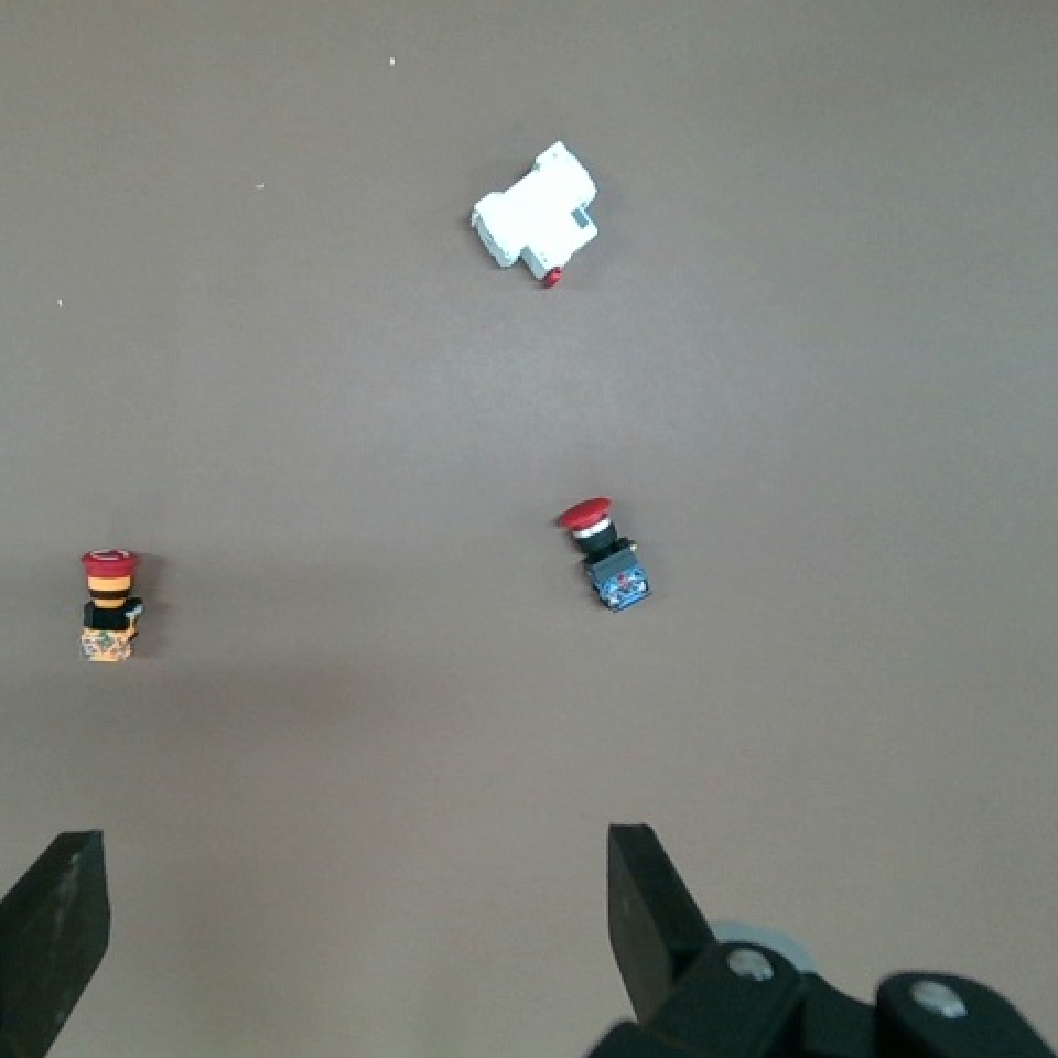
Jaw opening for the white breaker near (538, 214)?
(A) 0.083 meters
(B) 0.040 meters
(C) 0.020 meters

A

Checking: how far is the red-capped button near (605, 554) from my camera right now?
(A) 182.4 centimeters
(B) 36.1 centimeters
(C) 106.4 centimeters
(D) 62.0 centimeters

D

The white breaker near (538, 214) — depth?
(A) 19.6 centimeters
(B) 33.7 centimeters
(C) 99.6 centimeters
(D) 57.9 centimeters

D

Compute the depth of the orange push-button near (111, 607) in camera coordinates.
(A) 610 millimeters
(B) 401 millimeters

A

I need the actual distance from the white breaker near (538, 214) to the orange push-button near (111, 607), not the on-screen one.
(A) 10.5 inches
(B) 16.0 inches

B

